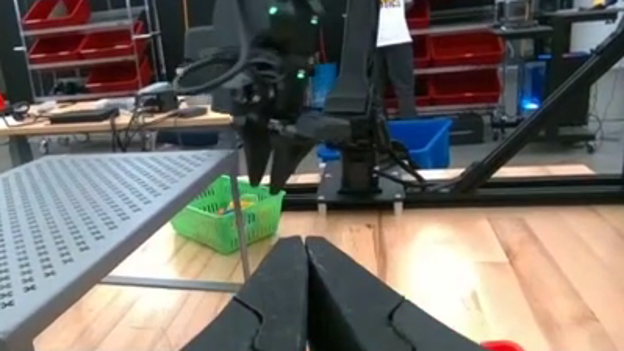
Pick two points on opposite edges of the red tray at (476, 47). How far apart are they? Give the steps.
True span: about 46.9 cm
Edge pixels: (433, 51), (504, 46)
Apparent span = sqrt((504 - 433)^2 + (51 - 46)^2) = 71 px
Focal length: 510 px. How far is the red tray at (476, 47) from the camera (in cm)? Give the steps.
Depth = focal length * true span / apparent span = 510 * 46.9 / 71 = 336.9 cm
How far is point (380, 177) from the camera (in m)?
0.77
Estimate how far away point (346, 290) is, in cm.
7.9
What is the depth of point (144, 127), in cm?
206.4
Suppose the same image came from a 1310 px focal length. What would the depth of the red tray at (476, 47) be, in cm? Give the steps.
Depth = focal length * true span / apparent span = 1310 * 46.9 / 71 = 865.3 cm
